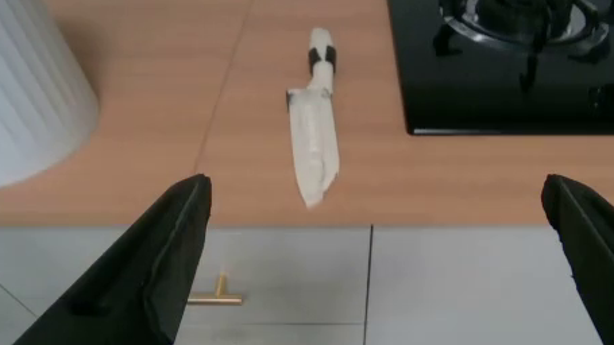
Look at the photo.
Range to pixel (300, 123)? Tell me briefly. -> 38.1 cm.
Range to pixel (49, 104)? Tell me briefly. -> 38.8 cm.
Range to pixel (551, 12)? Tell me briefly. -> 50.8 cm.
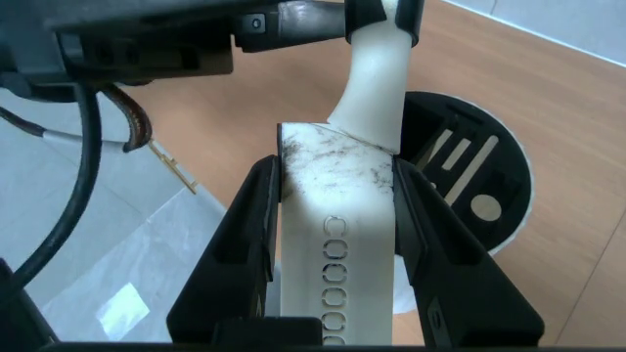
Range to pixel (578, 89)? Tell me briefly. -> 47.6 cm.
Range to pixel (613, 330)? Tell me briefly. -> 32.0 cm.
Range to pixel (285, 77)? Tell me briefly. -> 55.1 cm.
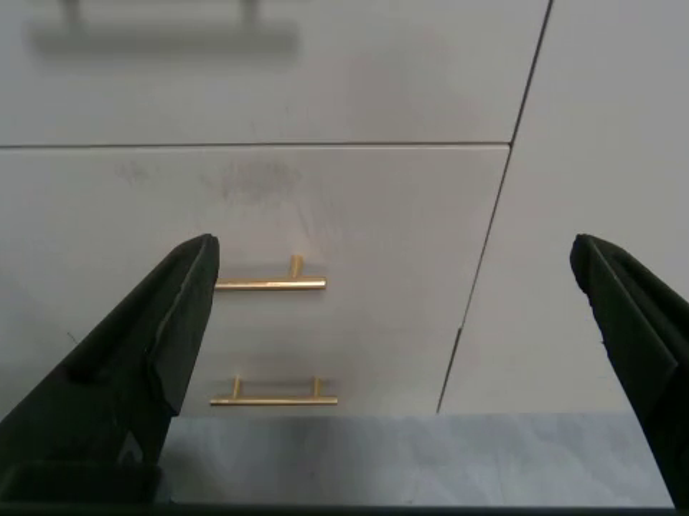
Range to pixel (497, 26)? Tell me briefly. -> 24.9 cm.
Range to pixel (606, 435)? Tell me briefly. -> 66.6 cm.
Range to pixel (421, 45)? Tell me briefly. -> 25.7 cm.
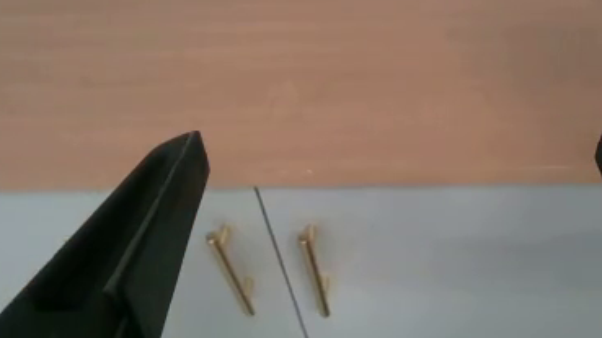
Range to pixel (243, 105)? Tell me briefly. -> 43.1 cm.
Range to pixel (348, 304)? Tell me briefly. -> 57.7 cm.
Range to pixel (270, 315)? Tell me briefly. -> 62.3 cm.
